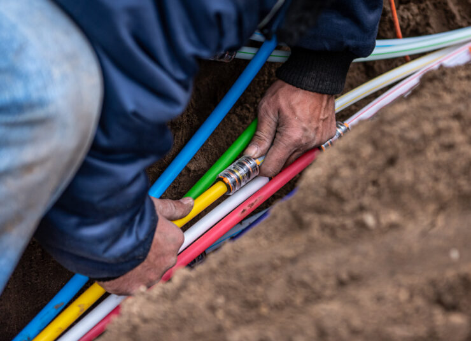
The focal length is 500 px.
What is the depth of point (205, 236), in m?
0.579
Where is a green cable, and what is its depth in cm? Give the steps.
Location: (223, 161)
Edges: (191, 196), (256, 119)
Size in pixels = sqrt((256 - 191)**2 + (196 - 119)**2) = 101 px
Actual size ~ 12.8 cm
Distance from the camera = focal length * actual size / size in pixels = 500 * 12.8 / 101 = 63.4 cm
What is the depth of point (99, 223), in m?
0.456
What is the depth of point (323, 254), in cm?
36.9
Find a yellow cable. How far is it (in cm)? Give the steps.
Location: (98, 290)
Edges: (33, 340), (224, 185)
Size in pixels = sqrt((224 - 33)**2 + (340 - 185)**2) = 246 px
Actual size ~ 27.2 cm
Distance from the camera = focal length * actual size / size in pixels = 500 * 27.2 / 246 = 55.3 cm
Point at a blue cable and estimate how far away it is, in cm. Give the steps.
Location: (212, 119)
Edges: (153, 196), (275, 37)
Size in pixels = sqrt((275 - 153)**2 + (196 - 37)**2) = 200 px
Actual size ~ 25.8 cm
Distance from the camera = focal length * actual size / size in pixels = 500 * 25.8 / 200 = 64.5 cm
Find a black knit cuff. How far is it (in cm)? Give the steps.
Location: (316, 70)
Edges: (277, 70), (347, 70)
Size in pixels = 347 - 277 = 70 px
Actual size ~ 8.7 cm
Distance from the camera = focal length * actual size / size in pixels = 500 * 8.7 / 70 = 62.1 cm
